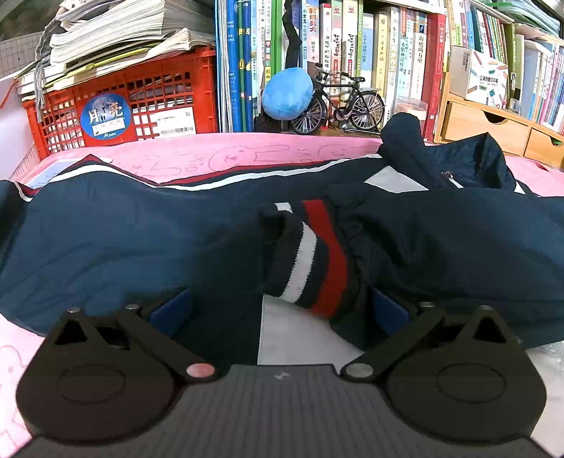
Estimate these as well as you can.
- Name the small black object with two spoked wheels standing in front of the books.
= A miniature bicycle
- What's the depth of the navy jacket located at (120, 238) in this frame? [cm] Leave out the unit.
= 16.9
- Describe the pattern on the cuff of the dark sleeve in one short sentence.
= The dark cuff has a white stripe and a red stripe running around it.
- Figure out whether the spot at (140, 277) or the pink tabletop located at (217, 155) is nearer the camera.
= spot at (140, 277)
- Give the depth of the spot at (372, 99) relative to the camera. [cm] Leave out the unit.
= 37.9
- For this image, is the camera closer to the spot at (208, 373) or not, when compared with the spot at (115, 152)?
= Yes.
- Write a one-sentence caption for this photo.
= A gripper reaches toward dark clothing spread on a pink surface in front of a row of books.
